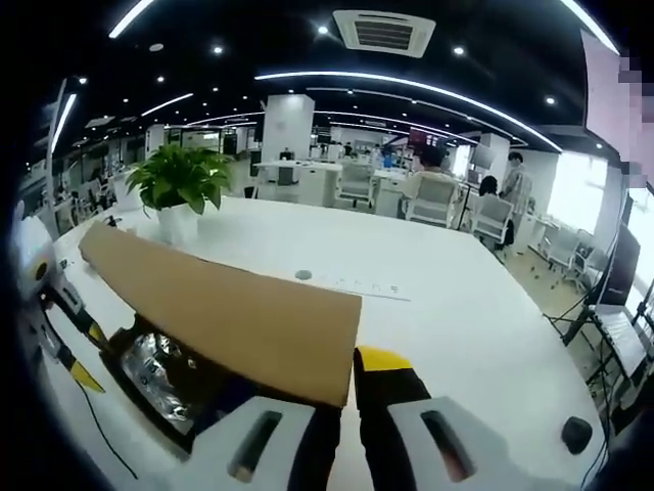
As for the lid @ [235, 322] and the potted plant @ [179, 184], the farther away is the potted plant.
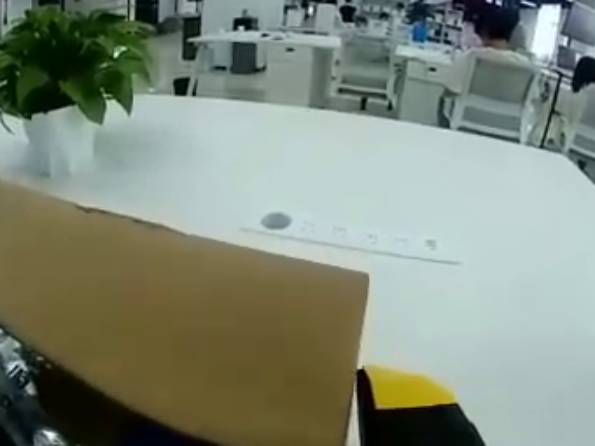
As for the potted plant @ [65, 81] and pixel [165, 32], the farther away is pixel [165, 32].
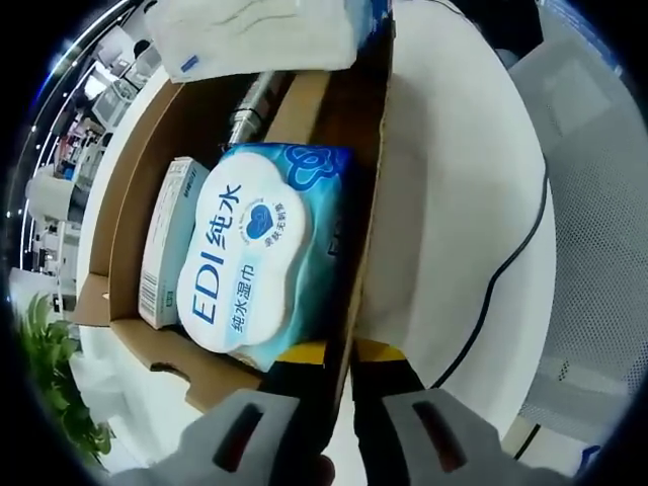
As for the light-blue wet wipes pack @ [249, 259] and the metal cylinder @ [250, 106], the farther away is the metal cylinder.
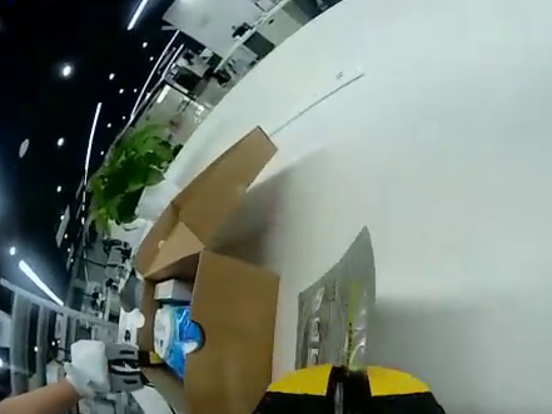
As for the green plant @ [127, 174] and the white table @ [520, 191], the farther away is the green plant.
